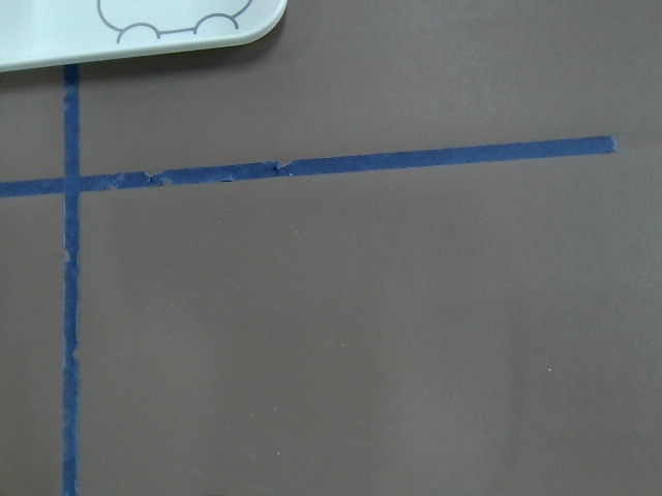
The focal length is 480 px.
3D dist the spot at (137, 220) to the spot at (617, 44) (cm):
30
Distance (the spot at (449, 138), the spot at (638, 78)) (cm):
11
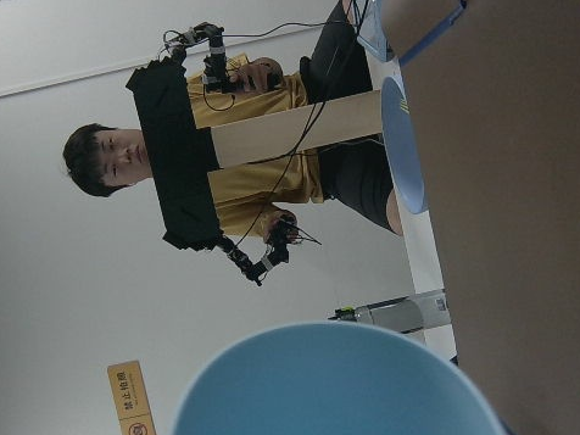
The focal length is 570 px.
3D dist the spot at (509, 247) to the spot at (68, 239) (cm):
242
Distance (the spot at (29, 94), the spot at (273, 94)) (cm):
142
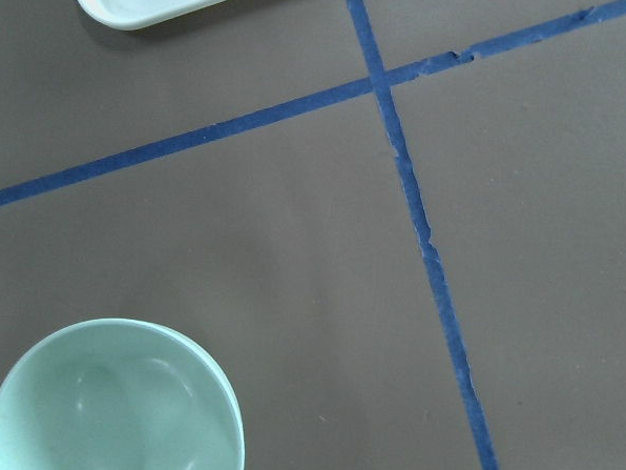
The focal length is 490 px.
3D dist the spot at (200, 417) to the spot at (352, 152) (cm):
19
Distance (the spot at (74, 437), the spot at (436, 74)) (cm):
32
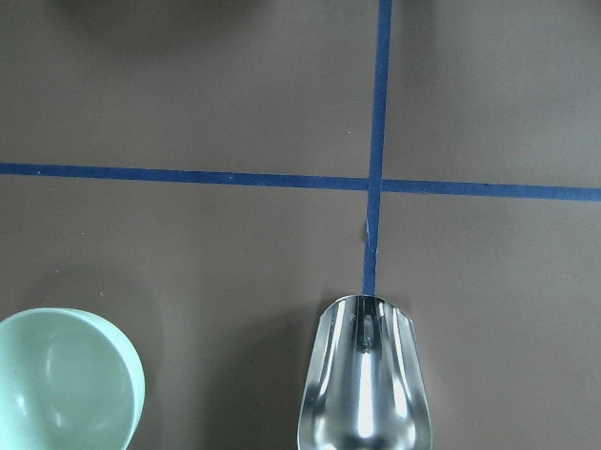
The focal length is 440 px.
3D dist the spot at (378, 13) to the spot at (151, 269) (cm):
28
Distance (the spot at (139, 377), the spot at (555, 146)) (cm):
38
